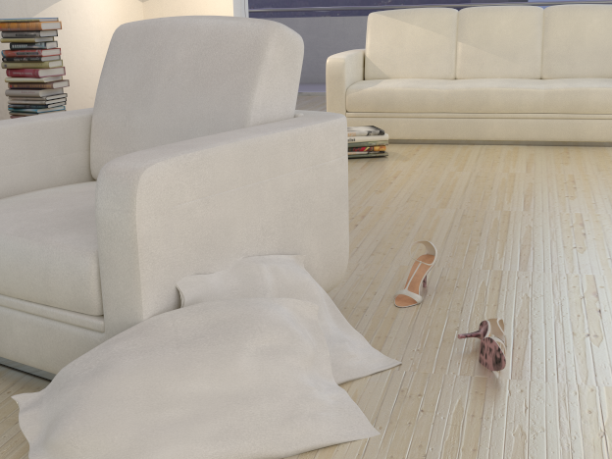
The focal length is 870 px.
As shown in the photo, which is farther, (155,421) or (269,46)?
(269,46)

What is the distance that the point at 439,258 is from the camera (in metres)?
3.09

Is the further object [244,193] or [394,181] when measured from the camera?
[394,181]

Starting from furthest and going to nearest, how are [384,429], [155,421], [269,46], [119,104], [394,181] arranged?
[394,181]
[119,104]
[269,46]
[384,429]
[155,421]

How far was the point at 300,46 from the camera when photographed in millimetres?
2448

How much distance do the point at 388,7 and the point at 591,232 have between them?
677cm

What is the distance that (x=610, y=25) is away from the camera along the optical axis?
576 cm

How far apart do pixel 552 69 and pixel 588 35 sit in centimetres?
31

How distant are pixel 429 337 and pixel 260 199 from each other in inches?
24.3

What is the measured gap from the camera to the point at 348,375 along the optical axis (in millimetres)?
2093

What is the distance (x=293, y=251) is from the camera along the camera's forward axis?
2.29 metres

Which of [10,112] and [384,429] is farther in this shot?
[10,112]

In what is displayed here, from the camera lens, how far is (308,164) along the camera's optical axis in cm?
230

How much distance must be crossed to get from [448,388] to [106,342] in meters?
0.80

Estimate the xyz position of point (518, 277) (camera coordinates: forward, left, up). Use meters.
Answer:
(2.86, -0.70, -0.16)

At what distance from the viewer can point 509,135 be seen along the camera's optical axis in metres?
5.49

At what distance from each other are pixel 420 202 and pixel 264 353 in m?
2.27

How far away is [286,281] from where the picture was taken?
2.16 meters

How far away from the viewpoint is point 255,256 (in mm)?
2141

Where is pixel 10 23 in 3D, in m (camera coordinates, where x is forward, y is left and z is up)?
(4.40, 1.49, 1.04)

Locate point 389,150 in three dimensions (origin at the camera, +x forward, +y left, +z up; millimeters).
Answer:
(5440, -525, 494)

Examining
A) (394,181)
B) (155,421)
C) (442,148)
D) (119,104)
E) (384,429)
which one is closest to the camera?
(155,421)

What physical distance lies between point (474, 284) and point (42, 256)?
140 cm
